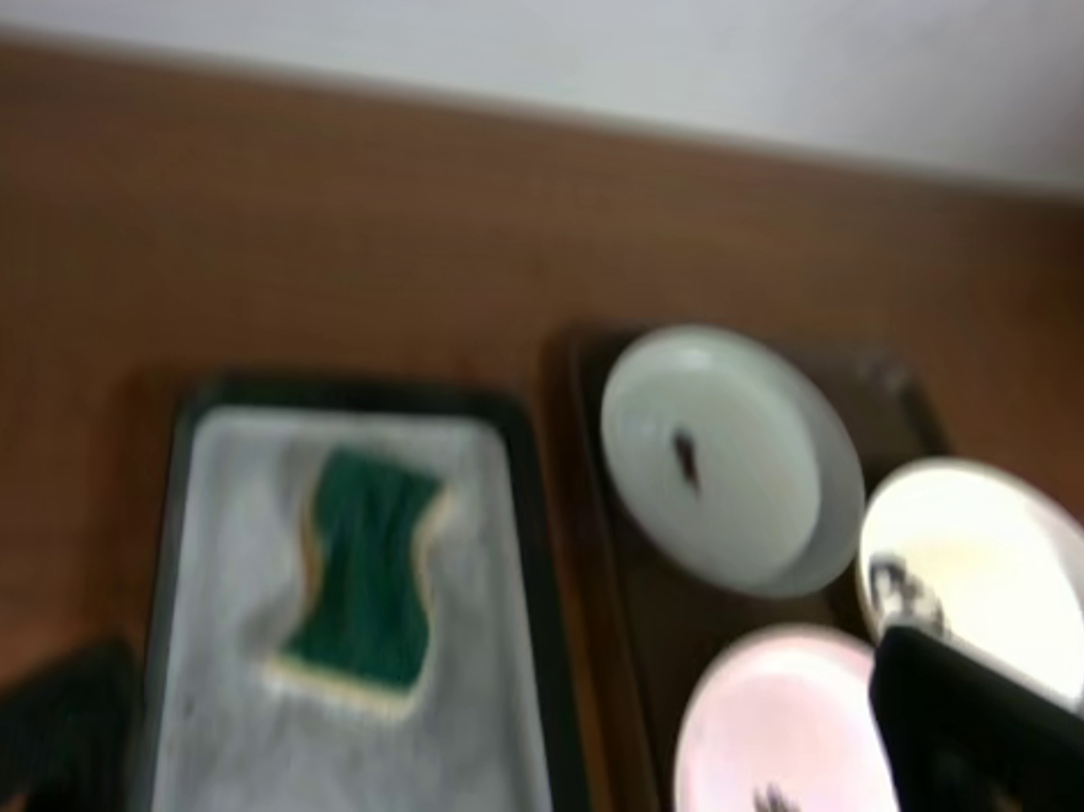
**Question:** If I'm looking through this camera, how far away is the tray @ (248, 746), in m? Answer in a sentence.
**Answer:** Measured from the camera, the tray @ (248, 746) is 0.325 m away.

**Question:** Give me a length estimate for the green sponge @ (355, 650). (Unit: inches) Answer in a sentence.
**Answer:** Tip to tip, the green sponge @ (355, 650) measures about 4.5 in.

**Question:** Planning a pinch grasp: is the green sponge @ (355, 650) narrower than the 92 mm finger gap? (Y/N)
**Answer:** Y

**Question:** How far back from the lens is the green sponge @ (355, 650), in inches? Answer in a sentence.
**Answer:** The z-distance from the camera to the green sponge @ (355, 650) is 13.2 in.

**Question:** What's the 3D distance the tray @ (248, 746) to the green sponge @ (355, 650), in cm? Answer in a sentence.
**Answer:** The tray @ (248, 746) and the green sponge @ (355, 650) sit about 6.1 cm from each other.

